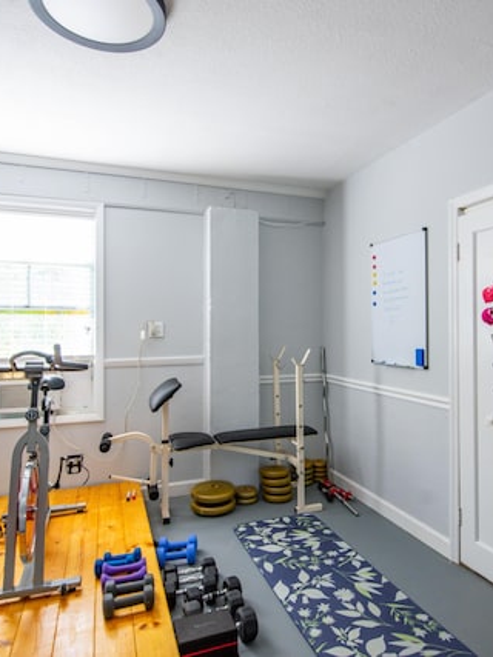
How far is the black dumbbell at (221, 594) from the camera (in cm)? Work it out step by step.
Edge pixels: (202, 596), (243, 596)
Real span ≈ 19.2 cm
Apparent span = 243 - 202 = 41 px
Focal length ≈ 440 px
Distance = focal length * real span / apparent span = 440 * 19.2 / 41 = 206.0 cm
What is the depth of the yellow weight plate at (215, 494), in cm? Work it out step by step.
Edge pixels: (190, 496), (235, 489)
Real span ≈ 33.4 cm
Apparent span = sqrt((235 - 190)^2 + (496 - 489)^2) = 46 px
Distance = focal length * real span / apparent span = 440 * 33.4 / 46 = 319.5 cm
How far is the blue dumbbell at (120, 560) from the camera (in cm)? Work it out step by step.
Edge pixels: (93, 568), (141, 549)
Real span ≈ 26.1 cm
Apparent span = sqrt((141 - 93)^2 + (568 - 549)^2) = 52 px
Distance = focal length * real span / apparent span = 440 * 26.1 / 52 = 220.8 cm
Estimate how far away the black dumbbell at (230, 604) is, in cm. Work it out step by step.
Edge pixels: (183, 595), (259, 630)
Real span ≈ 36.8 cm
Apparent span = sqrt((259 - 183)^2 + (630 - 595)^2) = 84 px
Distance = focal length * real span / apparent span = 440 * 36.8 / 84 = 192.8 cm
